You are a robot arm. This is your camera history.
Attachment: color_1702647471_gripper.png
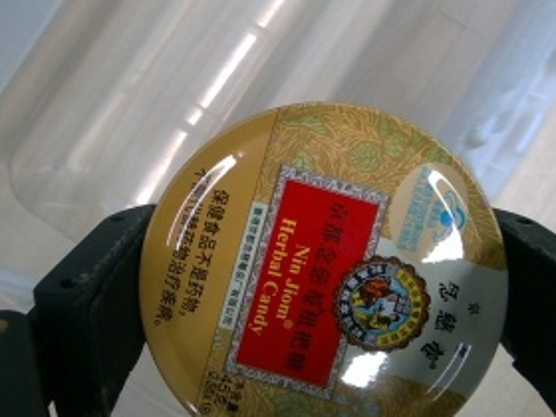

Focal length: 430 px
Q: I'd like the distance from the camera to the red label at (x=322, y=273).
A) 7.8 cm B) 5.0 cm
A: A
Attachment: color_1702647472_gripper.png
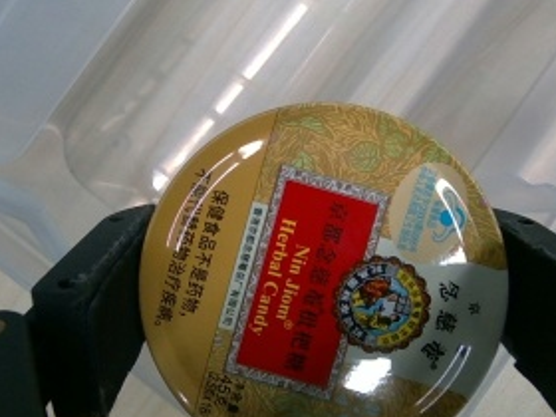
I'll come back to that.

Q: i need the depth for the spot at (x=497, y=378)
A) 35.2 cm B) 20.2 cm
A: B
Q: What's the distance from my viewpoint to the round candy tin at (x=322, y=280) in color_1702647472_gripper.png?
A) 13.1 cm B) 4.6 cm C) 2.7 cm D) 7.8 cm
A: D
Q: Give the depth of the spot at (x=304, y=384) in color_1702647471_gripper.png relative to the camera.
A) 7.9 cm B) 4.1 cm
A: A
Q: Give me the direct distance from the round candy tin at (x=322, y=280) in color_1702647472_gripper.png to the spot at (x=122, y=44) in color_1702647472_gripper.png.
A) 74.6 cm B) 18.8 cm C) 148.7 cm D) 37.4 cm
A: B
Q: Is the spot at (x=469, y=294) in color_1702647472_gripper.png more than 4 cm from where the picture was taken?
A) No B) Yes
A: B
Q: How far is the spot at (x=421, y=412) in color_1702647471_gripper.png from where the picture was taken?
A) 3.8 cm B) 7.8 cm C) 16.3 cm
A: B
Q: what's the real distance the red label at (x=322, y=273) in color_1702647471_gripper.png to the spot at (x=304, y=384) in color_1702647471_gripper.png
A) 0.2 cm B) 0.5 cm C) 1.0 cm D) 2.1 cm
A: D
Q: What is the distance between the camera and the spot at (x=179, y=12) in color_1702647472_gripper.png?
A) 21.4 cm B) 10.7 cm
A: A
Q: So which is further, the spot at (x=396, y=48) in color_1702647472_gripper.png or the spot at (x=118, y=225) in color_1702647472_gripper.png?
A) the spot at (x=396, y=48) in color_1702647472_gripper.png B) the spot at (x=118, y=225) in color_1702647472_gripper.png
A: A
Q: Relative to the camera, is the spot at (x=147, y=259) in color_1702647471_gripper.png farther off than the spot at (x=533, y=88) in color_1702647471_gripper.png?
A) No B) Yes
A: A
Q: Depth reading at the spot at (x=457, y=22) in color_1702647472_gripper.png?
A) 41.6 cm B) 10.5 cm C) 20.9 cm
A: C
